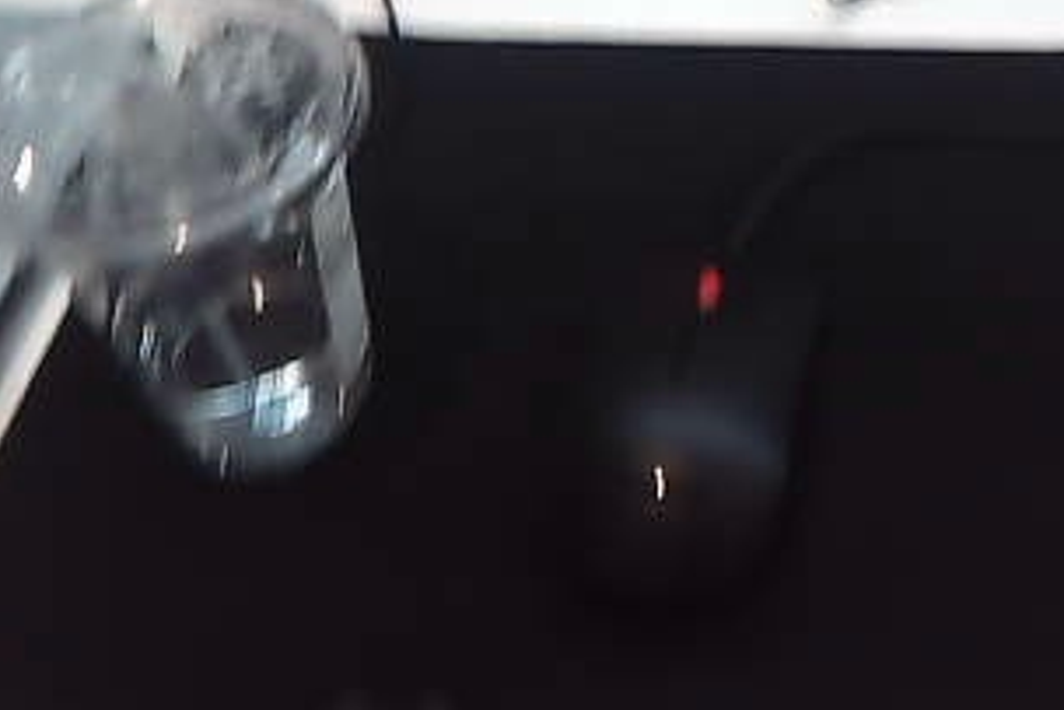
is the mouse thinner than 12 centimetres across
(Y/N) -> Y.
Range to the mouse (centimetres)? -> 38.2 centimetres.
